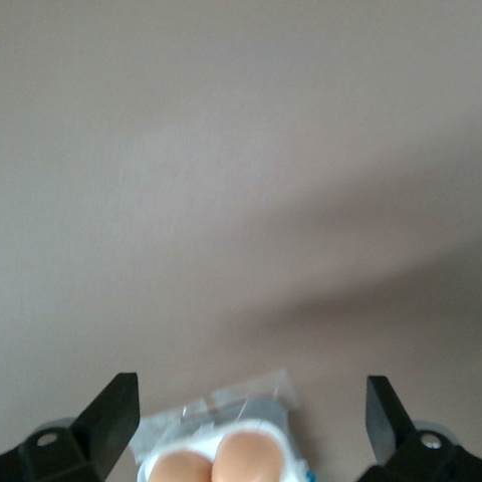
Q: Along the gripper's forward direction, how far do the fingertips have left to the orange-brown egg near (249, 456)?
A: 6.1 centimetres
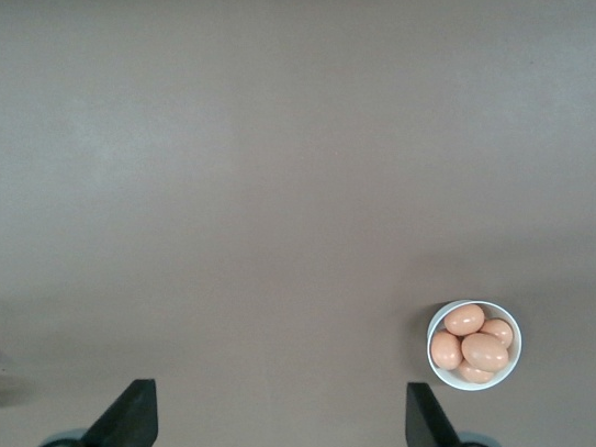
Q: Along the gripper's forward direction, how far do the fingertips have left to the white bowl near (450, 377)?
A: 36.1 centimetres
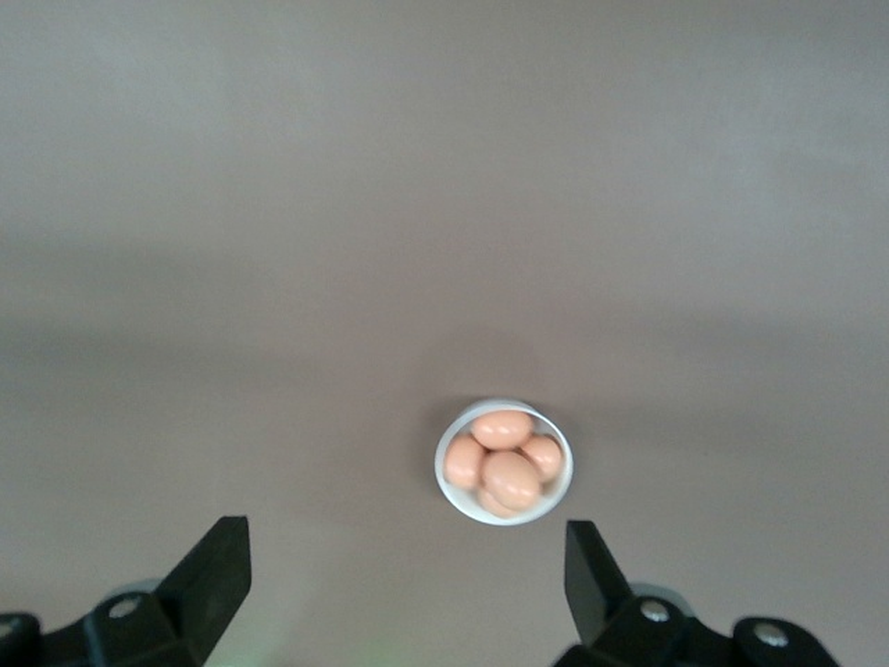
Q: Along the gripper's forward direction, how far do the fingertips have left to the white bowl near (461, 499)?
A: 31.6 centimetres
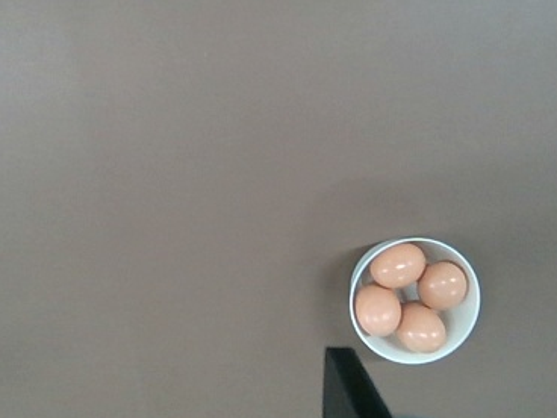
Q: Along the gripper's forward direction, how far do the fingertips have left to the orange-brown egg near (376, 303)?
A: 35.3 centimetres
